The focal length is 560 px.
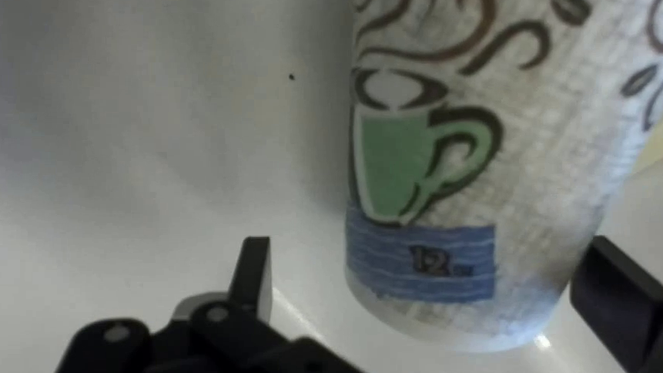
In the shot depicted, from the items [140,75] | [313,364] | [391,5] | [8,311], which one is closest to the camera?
[313,364]

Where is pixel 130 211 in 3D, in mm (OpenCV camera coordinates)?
(-68, 8, 189)

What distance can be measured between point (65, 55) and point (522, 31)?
13.6 centimetres

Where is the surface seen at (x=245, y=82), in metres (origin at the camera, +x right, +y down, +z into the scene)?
(-0.027, -0.033, 0.177)

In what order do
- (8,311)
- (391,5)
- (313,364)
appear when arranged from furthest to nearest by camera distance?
(8,311)
(391,5)
(313,364)

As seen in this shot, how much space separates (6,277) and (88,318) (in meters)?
0.031

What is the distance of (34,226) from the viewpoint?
0.619 ft

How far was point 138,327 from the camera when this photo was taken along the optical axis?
4.31 inches

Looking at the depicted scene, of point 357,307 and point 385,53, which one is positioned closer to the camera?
point 385,53

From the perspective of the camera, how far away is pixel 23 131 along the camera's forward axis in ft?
0.587

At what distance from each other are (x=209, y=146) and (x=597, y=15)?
0.121 metres

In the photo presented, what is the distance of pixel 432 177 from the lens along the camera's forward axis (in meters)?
0.123

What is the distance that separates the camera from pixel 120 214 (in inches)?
7.43

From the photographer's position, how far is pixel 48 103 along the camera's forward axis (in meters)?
0.176

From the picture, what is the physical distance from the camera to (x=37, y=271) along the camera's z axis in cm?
19.4

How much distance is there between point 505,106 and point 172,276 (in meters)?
0.132

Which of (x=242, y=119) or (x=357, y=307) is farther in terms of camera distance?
(x=357, y=307)

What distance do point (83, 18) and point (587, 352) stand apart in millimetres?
208

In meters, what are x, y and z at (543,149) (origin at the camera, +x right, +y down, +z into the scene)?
(0.043, -0.008, 0.115)

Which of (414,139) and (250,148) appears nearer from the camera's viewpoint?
(414,139)

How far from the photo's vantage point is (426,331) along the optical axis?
0.141 m

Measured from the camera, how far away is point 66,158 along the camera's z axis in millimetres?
182

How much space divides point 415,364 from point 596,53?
0.141m
